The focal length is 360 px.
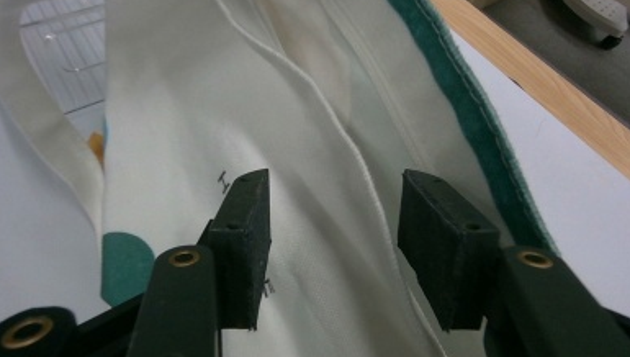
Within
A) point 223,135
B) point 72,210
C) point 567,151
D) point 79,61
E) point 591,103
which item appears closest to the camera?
point 223,135

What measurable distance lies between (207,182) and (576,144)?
34.0 centimetres

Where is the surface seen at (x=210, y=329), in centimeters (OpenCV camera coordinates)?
(-1.5, 2.2, 5.2)

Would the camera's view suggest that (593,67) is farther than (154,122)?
Yes

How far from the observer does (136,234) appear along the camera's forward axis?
0.163 meters

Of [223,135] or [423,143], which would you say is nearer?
[423,143]

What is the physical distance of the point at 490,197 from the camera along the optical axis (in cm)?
8.0

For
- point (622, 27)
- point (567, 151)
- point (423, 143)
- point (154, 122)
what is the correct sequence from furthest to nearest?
point (622, 27)
point (567, 151)
point (154, 122)
point (423, 143)

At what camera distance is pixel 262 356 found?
10.9cm

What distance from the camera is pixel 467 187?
0.084 meters

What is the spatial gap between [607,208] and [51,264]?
413 mm

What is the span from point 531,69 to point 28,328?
1.578ft

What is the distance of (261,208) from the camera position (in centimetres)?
8.9

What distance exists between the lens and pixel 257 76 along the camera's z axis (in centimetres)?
14.2

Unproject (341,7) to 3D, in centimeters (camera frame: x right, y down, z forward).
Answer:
(0.7, -4.7, 9.8)

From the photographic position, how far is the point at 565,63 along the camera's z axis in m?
1.420

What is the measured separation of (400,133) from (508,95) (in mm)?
308

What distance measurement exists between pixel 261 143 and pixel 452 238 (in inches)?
3.29

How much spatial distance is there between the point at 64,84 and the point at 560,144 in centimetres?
42.4

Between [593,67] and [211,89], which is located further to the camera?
[593,67]

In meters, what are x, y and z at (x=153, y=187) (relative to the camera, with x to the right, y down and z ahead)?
(-0.078, 0.004, 0.169)

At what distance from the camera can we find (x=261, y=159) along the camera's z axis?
5.25 inches

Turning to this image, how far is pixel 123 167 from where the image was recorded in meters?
0.173
